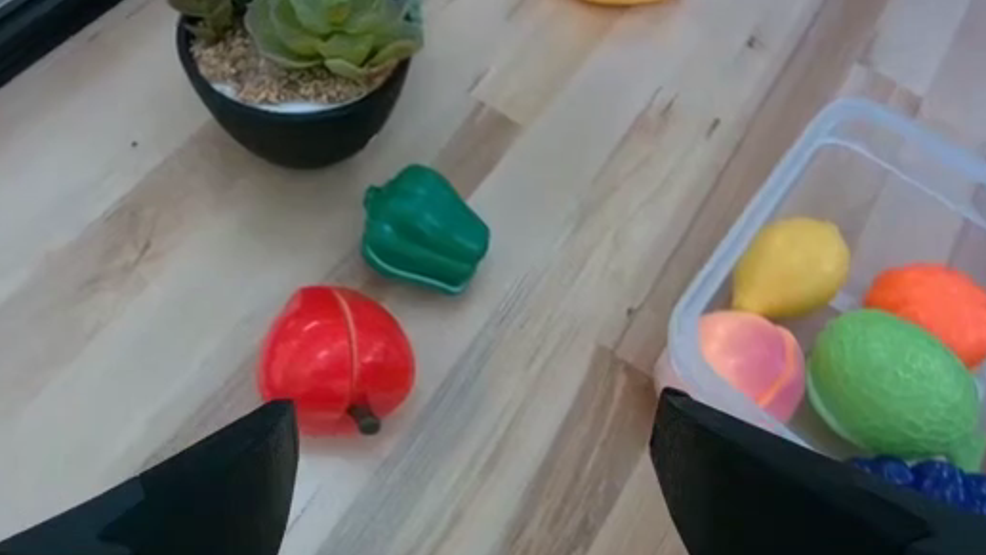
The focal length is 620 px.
Gripper needs to go left or right to reach the red toy fruit located at (338, 365)?

left

I need the approach-axis distance from the fingertips to the green pepper located at (428, 233).

about 6.2 inches

What forward advance puts the fingertips level with the red toy fruit located at (338, 365)?

about 4.1 inches

